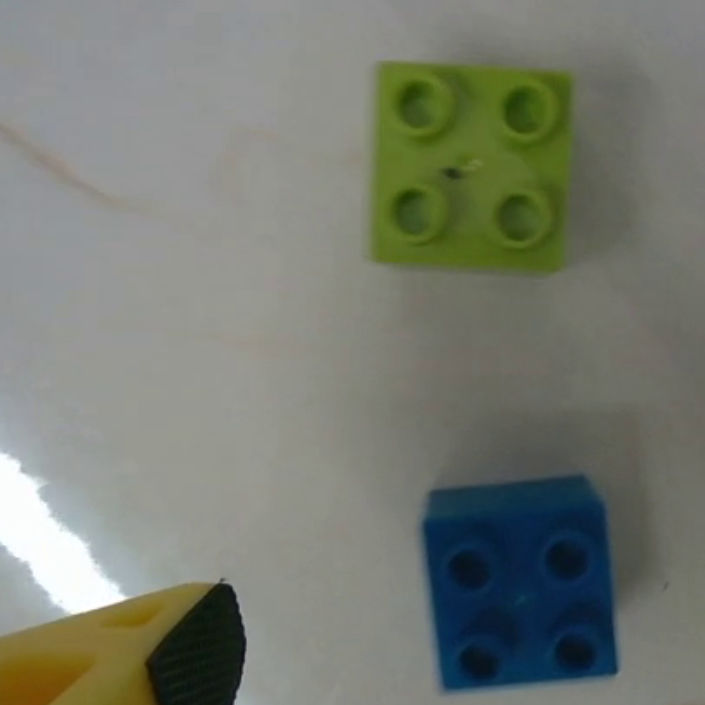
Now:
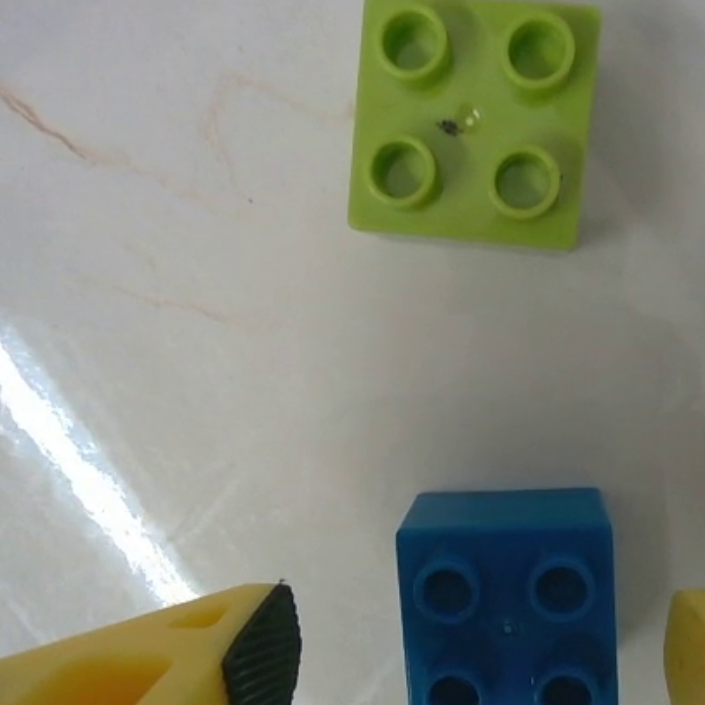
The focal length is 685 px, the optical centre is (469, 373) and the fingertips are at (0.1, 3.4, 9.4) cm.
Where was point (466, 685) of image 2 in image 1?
[489, 649]
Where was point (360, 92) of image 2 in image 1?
[374, 146]
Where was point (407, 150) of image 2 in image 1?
[418, 194]
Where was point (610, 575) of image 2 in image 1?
[605, 545]
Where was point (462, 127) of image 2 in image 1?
[464, 173]
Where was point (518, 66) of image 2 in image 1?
[510, 123]
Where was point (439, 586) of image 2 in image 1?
[462, 566]
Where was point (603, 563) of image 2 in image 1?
[599, 535]
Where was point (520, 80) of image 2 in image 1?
[512, 134]
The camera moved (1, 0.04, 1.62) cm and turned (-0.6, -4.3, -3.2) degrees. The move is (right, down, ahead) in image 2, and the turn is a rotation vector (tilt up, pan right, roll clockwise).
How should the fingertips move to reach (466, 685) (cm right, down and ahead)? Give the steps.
Same point in image 1: (489, 649)
Lens distortion: small
Without the rotation = (489, 649) rotated by (0.6, 4.3, 3.2) degrees = (525, 644)
Parallax in x = 525 - 466 = 59 px
Pixels from centre = 525 - 469 = 56 px
Depth = (focal length * move right - pixels from centre * move ahead) / parallax = (685 * 1 - 56 * 1.62) / 59 = (685 - 90.72) / 59 = 594.28 / 59 = 10.1 cm
Right of the camera = (x - centre x) * depth / focal length = (466 - 469) * 10.1 / 685 = 0.0 cm
Down from the camera = (y - centre y) * depth / focal length = (685 - 373) * 10.1 / 685 = 4.6 cm
Offset = (right, down, depth) - fingertips = (0.0, 4.6, 10.1) - (0.1, 3.4, 9.4) = (-0.1, 1.2, 0.7) cm
Between the fingers? maybe
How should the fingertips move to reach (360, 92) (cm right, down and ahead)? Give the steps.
Same point in image 1: (374, 146)
Lens distortion: small
Without the rotation = (374, 146) rotated by (0.6, 4.3, 3.2) degrees = (439, 136)
Parallax in x = 439 - 360 = 79 px
Pixels from centre = 439 - 469 = -30 px
Depth = (focal length * move right - pixels from centre * move ahead) / parallax = (685 * 1 - (-30) * 1.62) / 79 = (685 - (-48.6)) / 79 = 733.6 / 79 = 9.3 cm
Right of the camera = (x - centre x) * depth / focal length = (360 - 469) * 9.3 / 685 = -1.5 cm
Down from the camera = (y - centre y) * depth / focal length = (92 - 373) * 9.3 / 685 = -3.8 cm
Offset = (right, down, depth) - fingertips = (-1.5, -3.8, 9.3) - (0.1, 3.4, 9.4) = (-1.6, -7.2, -0.1) cm
Between the fingers? no
